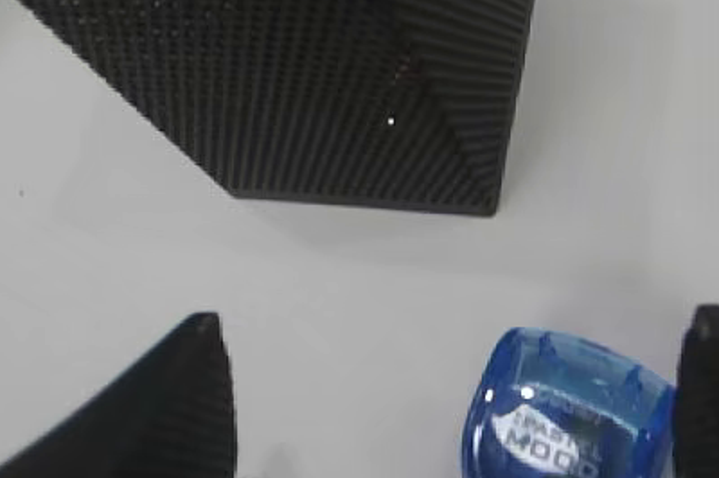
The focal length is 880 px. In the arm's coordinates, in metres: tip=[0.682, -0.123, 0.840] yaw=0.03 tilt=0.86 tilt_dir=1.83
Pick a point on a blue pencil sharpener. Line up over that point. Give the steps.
Blue pencil sharpener: pixel (570, 469)
Spot straight below the gripper: (517, 390)
Offset right in the picture ~ 0.009 m
Offset up in the picture ~ -0.015 m
Picture right, in the arm's axes = (cos(yaw), sin(yaw)) = (cos(0.03), sin(0.03)) = (1.000, 0.030)
Picture up, in the arm's axes = (-sin(yaw), cos(yaw)) = (-0.030, 1.000)
Move = offset right * picture right + offset up * picture up = 0.009 * (1.000, 0.030) + (-0.015) * (-0.030, 1.000) = (0.009, -0.015) m
Target = tip + move = (0.682, -0.123) + (0.009, -0.015) = (0.691, -0.138) m
Length of the move = sqrt(0.009**2 + (-0.015)**2) = 0.017 m
Already lined up (within 0.02 m)? 0.017 < 0.02, so yes
